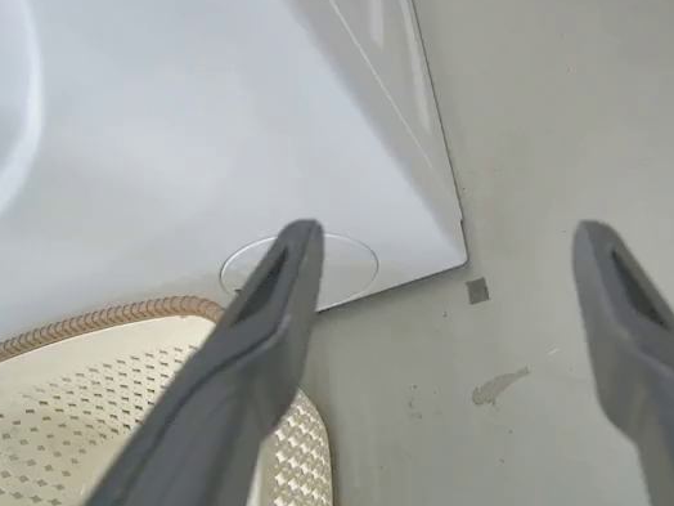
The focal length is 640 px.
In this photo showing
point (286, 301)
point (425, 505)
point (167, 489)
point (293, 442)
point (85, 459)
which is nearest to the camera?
point (167, 489)

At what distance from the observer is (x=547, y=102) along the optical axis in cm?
56.3

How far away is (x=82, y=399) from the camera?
21.34 inches

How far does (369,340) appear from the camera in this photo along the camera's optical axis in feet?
1.75

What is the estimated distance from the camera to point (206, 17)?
28.3cm

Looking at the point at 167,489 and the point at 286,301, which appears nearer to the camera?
the point at 167,489

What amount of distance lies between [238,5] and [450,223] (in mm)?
236

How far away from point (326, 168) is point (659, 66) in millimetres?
350

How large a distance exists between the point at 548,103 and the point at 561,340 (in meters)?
0.23

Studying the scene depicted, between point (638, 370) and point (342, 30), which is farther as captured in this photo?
point (342, 30)

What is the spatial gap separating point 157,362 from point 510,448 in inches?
10.43

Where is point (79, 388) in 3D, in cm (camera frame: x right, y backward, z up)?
(-19.8, -52.8, -10.3)

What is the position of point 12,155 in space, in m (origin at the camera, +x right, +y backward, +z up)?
(-0.179, -0.373, 0.055)

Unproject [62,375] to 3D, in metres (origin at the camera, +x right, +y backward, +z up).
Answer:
(-0.204, -0.512, -0.090)

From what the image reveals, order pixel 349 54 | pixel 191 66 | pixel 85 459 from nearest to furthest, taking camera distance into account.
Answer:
pixel 191 66
pixel 349 54
pixel 85 459

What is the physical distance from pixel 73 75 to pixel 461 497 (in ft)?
1.16

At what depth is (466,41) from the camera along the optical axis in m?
0.65

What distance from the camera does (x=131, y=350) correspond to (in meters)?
0.49

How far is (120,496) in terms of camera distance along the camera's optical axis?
6.9cm

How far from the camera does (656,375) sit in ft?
0.25

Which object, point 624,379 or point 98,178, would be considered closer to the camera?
point 624,379

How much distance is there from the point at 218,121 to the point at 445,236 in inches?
7.47

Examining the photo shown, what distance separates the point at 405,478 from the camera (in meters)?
0.47
